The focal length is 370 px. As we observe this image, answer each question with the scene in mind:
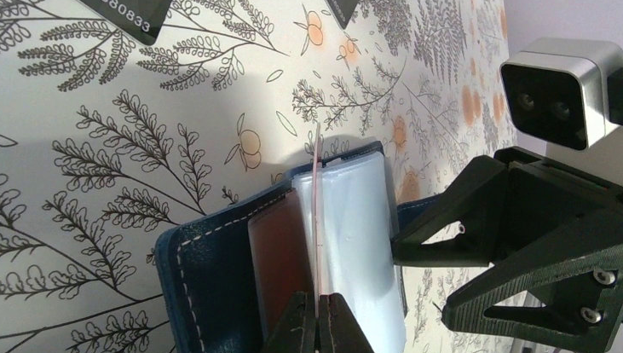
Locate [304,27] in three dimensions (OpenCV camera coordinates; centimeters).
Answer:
(-0.3, -6.3, 15.7)

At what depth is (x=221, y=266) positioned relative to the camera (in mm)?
103

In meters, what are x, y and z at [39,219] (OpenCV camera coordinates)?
(-0.058, 0.009, 0.078)

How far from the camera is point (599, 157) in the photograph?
0.173m

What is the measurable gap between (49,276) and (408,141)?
0.675 ft

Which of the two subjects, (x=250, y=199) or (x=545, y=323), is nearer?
(x=250, y=199)

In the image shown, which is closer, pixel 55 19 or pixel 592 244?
pixel 55 19

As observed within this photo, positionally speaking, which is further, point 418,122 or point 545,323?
point 418,122

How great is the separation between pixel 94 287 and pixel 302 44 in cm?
11.7

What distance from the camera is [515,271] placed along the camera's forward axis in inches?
5.66

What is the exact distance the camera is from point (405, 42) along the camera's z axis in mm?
246

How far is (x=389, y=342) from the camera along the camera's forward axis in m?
0.182

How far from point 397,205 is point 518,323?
87 millimetres

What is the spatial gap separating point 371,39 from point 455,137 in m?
0.156

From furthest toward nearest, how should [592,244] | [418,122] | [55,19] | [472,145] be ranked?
[472,145] → [418,122] → [592,244] → [55,19]

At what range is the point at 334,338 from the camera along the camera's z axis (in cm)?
6.7

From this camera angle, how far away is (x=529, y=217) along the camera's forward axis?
195 millimetres

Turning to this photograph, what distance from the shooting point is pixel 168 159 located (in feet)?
0.337

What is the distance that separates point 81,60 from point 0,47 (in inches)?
0.59

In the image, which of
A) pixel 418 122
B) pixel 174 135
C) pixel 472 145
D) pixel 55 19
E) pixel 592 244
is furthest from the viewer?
pixel 472 145

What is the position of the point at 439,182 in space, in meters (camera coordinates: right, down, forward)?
(0.099, 0.004, 0.285)

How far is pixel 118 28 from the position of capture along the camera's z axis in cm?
9.4

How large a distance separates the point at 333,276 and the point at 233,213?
0.057 metres
